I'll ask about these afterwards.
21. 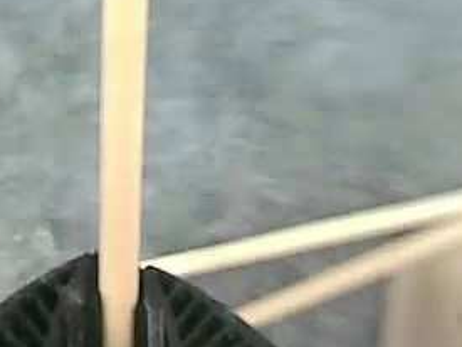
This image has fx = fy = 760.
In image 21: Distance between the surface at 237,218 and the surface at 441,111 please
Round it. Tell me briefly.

7cm

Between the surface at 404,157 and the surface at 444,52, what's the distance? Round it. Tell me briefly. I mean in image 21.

I'd say 3cm.

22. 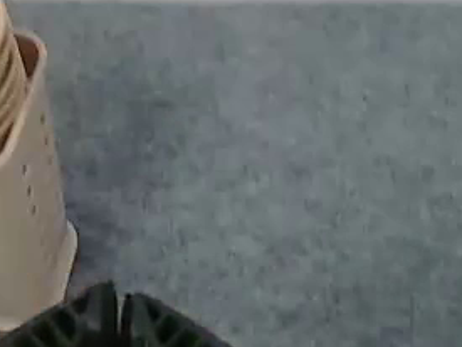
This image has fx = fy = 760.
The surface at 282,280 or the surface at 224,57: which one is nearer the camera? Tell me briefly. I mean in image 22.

the surface at 282,280

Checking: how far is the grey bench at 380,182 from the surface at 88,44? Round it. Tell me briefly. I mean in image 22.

It's about 21cm.

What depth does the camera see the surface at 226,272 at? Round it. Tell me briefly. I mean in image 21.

The camera is 23cm from the surface at 226,272.

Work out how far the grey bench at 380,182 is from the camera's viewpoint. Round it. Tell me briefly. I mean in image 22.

About 46cm.

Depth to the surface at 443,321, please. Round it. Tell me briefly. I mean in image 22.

I'd estimate 42cm.

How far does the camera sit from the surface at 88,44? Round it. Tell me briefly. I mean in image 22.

The camera is 50cm from the surface at 88,44.

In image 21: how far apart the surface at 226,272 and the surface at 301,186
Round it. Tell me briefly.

~3cm

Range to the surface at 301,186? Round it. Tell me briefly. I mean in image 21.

About 23cm.

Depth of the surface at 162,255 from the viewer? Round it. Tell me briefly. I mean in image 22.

42cm or so.

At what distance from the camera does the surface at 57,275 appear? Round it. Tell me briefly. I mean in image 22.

Estimated at 39cm.

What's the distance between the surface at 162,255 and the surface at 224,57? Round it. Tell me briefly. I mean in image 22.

~15cm

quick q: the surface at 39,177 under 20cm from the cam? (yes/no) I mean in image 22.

No

